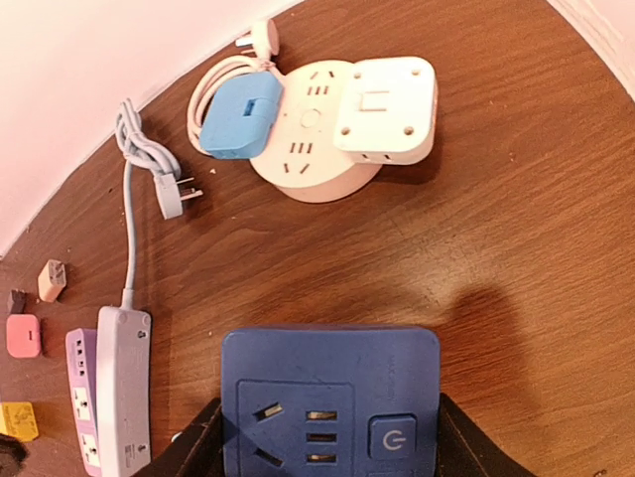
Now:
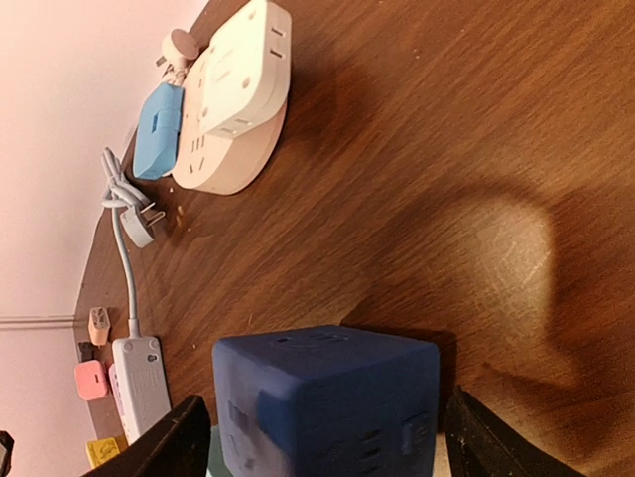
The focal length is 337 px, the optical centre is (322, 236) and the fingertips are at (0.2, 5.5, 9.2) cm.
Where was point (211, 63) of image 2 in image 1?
[354, 88]
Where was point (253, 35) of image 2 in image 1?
[418, 91]
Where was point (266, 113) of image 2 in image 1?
[410, 160]
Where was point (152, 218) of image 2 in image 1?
[184, 192]
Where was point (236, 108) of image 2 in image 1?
[394, 148]
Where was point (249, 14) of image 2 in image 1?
[412, 69]
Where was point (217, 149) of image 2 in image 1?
[332, 164]
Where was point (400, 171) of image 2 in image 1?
[482, 237]
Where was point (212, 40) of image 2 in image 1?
[352, 65]
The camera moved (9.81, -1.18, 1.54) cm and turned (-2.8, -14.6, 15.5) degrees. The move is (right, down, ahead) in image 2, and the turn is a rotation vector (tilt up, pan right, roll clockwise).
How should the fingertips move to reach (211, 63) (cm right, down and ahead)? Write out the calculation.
Match in image 1: (354, 88)
Lens distortion: too large to triangulate
Depth ≈ 15.6 cm
Right of the camera ≈ -5.9 cm
Down from the camera ≈ -9.2 cm
From the fingertips = (right, down, depth) - fingertips = (-5.9, -9.2, 15.6) - (0.2, 5.5, 9.2) = (-6.1, -14.7, 6.4) cm
Is that point where the fingertips would close? no
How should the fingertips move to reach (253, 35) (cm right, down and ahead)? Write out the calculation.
Match in image 1: (418, 91)
Lens distortion: too large to triangulate
Depth ≈ 13.0 cm
Right of the camera ≈ -3.1 cm
Down from the camera ≈ -9.0 cm
From the fingertips = (right, down, depth) - fingertips = (-3.1, -9.0, 13.0) - (0.2, 5.5, 9.2) = (-3.3, -14.5, 3.8) cm
Is that point where the fingertips would close? no
